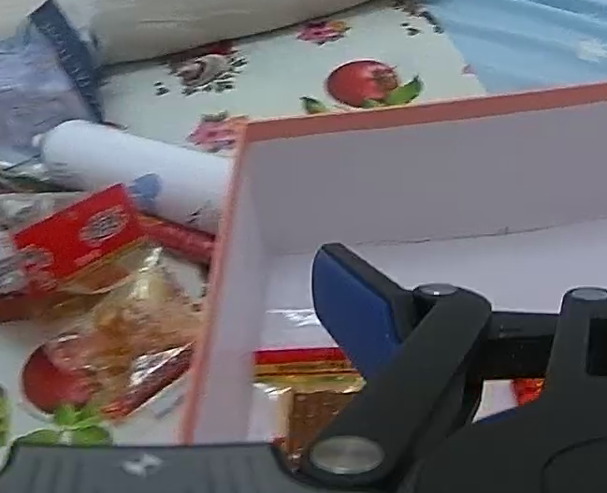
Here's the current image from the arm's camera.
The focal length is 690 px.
As the crow flies, the red packet at (79, 237) to the pink-rimmed box at (491, 185) is 27.8 centimeters.
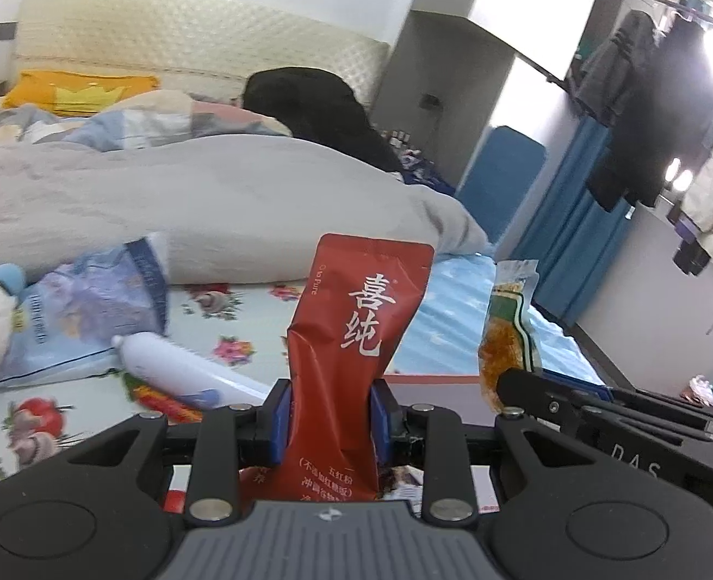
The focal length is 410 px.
As the crow flies, the white bottle at (181, 371) to the spot at pixel (622, 203) is 228.3 centimeters.
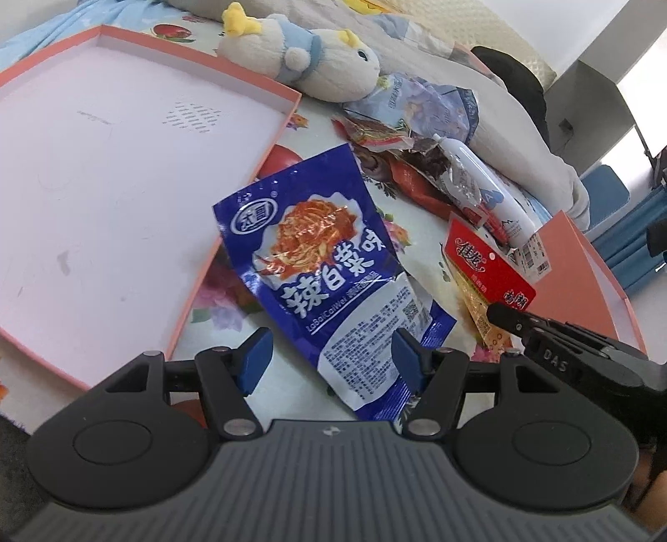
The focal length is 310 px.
As the crow flies, the pink tray at (125, 175) to the spot at pixel (389, 27) is 96.2 centimeters.
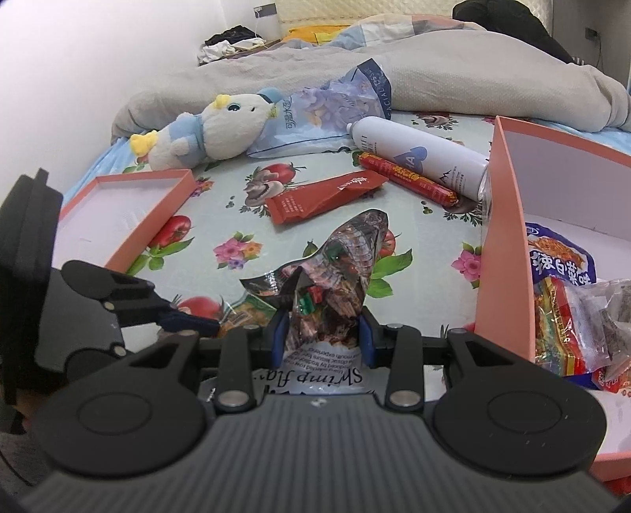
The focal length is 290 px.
As the crow flies, the shrimp-chip bag at (339, 268) to the pink box at (509, 237) is 11.0 centimeters.
